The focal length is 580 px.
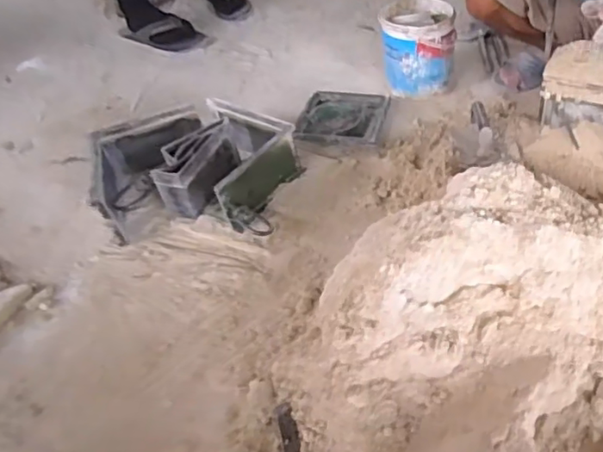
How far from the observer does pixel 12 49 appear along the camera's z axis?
1776mm

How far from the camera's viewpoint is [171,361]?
982mm

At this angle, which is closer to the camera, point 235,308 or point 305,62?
point 235,308

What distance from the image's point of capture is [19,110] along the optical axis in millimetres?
1526

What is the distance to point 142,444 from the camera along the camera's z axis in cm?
88.4

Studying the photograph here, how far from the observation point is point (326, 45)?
159.5 cm

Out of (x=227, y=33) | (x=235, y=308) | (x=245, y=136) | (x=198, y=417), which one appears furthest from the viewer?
(x=227, y=33)

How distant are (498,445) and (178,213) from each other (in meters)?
0.726

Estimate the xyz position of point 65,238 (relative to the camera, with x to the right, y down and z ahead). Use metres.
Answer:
(-0.442, 0.021, 1.280)

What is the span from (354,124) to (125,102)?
0.596 metres

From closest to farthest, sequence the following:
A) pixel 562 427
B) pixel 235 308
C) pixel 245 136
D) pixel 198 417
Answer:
pixel 562 427
pixel 198 417
pixel 235 308
pixel 245 136

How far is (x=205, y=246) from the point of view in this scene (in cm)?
112.7

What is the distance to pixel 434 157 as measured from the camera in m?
1.158

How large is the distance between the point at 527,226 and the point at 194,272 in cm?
59.7

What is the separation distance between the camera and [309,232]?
1121mm

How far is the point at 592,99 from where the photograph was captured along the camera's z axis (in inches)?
39.32

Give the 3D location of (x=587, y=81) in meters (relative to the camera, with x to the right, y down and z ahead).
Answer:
(0.524, -0.269, 0.981)

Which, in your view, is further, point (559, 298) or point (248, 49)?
point (248, 49)

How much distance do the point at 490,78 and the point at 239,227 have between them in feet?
2.306

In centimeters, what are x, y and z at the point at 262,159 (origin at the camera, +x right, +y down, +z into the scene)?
(-6.5, -12.3, 111.2)

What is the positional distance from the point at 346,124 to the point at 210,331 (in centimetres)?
53.4

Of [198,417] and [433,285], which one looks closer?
[433,285]

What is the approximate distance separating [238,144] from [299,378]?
57.5 centimetres
